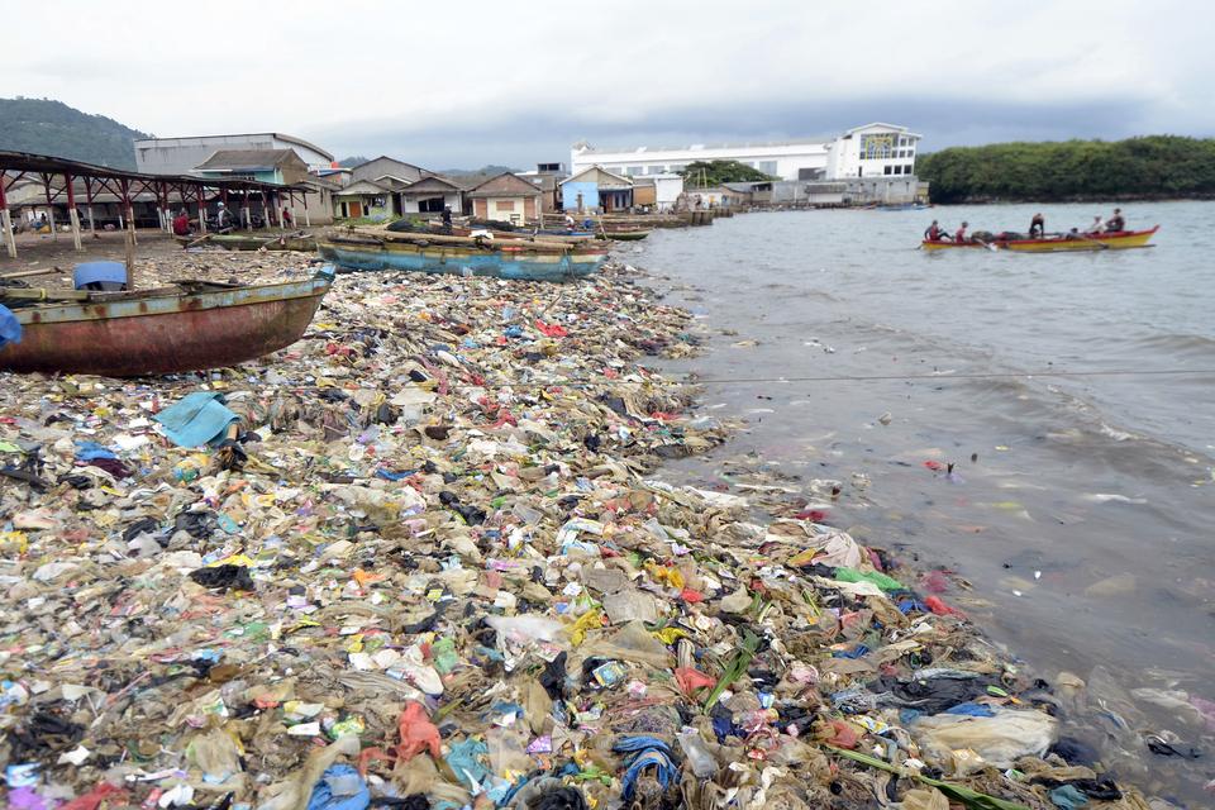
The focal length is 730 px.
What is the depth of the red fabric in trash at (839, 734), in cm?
360.4
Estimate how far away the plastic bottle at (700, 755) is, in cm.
330.9
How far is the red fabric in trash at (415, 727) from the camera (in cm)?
314.3
